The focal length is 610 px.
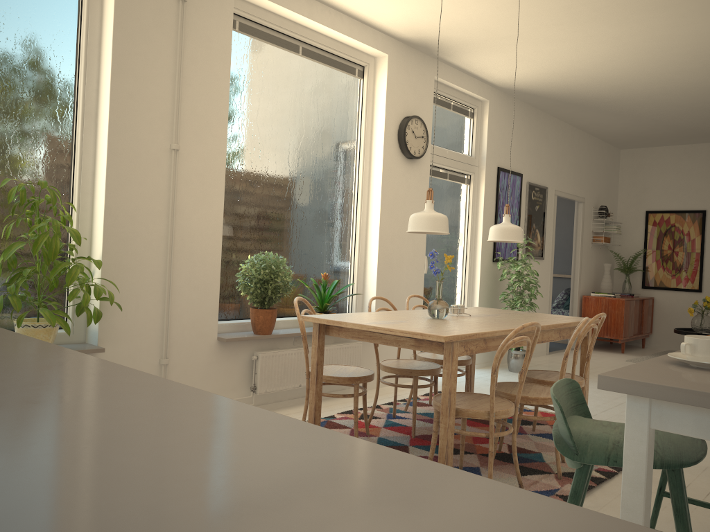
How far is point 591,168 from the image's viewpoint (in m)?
8.38

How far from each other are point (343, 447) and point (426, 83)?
5321 millimetres

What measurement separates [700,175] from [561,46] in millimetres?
4646

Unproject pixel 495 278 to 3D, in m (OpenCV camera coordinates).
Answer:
(1.49, 0.18, 6.52)

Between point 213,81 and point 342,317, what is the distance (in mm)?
1716

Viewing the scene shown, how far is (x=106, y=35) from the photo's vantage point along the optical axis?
334cm

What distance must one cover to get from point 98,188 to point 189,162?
1.84 feet

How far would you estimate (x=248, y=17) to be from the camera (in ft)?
13.6

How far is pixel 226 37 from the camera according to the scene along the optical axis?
3.84 metres

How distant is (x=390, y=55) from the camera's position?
505 cm

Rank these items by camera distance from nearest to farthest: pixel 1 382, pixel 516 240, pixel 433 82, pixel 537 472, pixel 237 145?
pixel 1 382 < pixel 537 472 < pixel 516 240 < pixel 237 145 < pixel 433 82

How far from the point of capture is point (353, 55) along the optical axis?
4921 millimetres

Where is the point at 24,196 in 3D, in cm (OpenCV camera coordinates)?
(-158, -31, 293)

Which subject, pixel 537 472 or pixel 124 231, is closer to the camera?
pixel 537 472

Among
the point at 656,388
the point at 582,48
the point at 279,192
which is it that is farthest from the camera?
the point at 582,48

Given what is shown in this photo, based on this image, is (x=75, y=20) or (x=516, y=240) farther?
(x=516, y=240)

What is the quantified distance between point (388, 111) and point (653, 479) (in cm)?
328

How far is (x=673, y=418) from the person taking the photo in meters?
1.21

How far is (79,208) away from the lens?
3.34 metres

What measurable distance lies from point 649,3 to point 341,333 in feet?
10.3

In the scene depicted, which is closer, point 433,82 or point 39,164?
point 39,164

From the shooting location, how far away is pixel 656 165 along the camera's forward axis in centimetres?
887

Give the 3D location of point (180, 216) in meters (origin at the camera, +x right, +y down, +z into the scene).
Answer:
(-1.03, -0.27, 3.65)
